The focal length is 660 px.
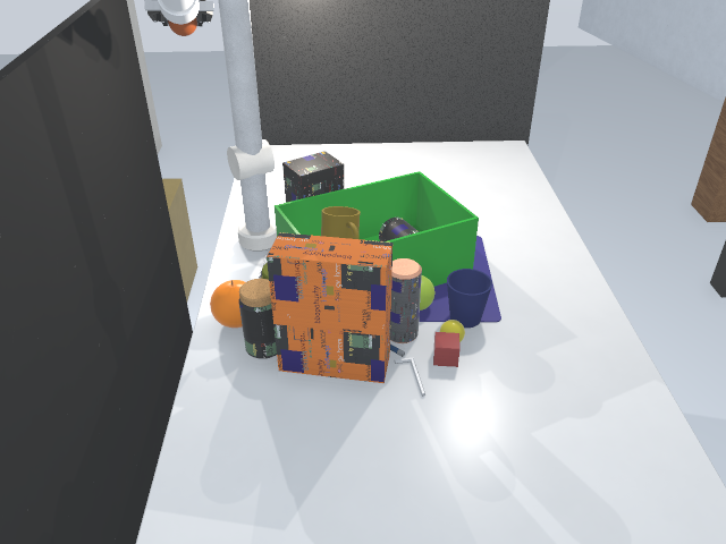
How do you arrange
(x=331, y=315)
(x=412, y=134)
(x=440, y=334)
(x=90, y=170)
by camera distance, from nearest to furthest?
(x=331, y=315) → (x=440, y=334) → (x=90, y=170) → (x=412, y=134)

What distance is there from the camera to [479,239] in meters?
1.296

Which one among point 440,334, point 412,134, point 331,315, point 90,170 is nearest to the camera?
point 331,315

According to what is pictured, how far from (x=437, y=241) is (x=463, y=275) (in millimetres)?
77

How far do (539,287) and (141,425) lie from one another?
3.121 ft

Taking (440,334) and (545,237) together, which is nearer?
(440,334)

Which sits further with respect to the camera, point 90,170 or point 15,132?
point 90,170

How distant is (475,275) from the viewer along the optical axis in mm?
1080

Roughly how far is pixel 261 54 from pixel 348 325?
0.881 metres

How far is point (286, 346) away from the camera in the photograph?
3.163ft

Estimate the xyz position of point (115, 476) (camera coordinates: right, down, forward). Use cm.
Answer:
(-50.5, 41.7, 133.6)

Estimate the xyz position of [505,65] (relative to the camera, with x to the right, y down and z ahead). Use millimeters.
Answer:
(342, -498, 1577)

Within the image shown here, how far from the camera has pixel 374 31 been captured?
1.520 metres

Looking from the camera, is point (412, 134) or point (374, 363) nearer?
point (374, 363)

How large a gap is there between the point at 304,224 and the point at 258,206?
9.7 centimetres

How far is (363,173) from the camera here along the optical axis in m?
1.538

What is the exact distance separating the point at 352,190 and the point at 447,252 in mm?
220

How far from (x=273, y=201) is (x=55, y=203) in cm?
47.0

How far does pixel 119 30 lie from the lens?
56.27 inches

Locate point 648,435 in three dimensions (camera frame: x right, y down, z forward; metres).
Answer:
(0.388, 0.223, 0.892)

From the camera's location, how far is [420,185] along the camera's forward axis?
1278mm

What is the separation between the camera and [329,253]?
882 millimetres

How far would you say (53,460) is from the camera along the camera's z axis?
106.1 cm
